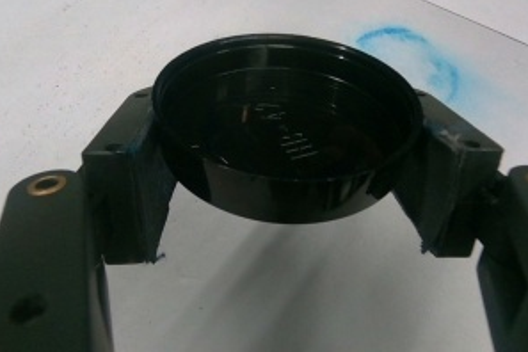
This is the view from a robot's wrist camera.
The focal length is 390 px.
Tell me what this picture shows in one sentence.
A shiny, round black cap or shallow lid sits between two dark gripper fingers, with a pale surface behind it.
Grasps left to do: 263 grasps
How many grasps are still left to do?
263 grasps
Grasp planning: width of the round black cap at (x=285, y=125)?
58 millimeters
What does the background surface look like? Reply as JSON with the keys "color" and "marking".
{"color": "white or light grey", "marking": "a blue curved smudge"}
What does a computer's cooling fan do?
It moves air through the computer to carry heat away from its parts.
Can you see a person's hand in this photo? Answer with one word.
No
